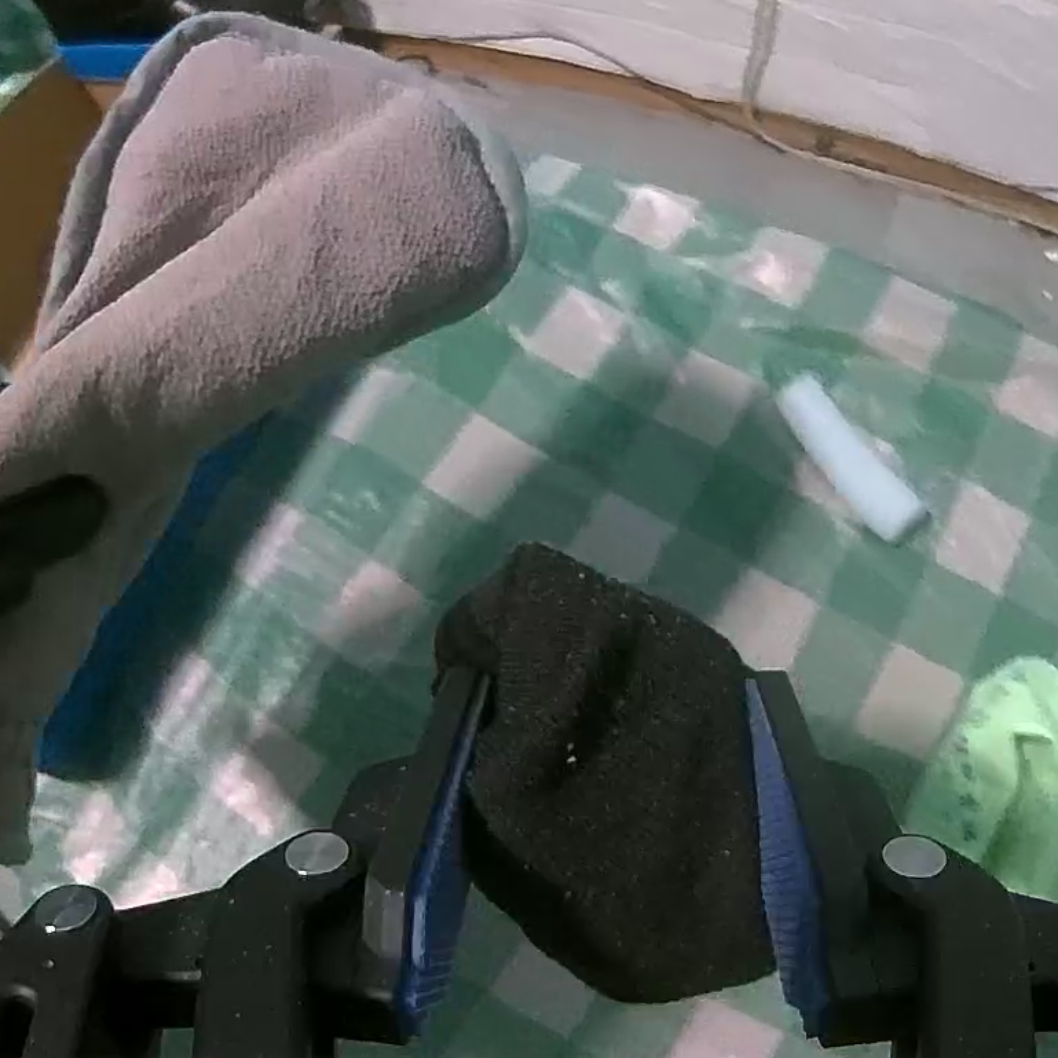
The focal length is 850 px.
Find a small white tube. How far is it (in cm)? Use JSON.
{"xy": [852, 467], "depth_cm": 30.3}
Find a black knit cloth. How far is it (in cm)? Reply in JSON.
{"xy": [610, 775], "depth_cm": 10.1}
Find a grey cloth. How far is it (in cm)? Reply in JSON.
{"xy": [267, 279], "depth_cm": 14.2}
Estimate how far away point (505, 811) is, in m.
0.095
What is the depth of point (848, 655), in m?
0.288
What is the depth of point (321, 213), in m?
0.148
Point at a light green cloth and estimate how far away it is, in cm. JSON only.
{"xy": [1049, 764], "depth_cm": 21.8}
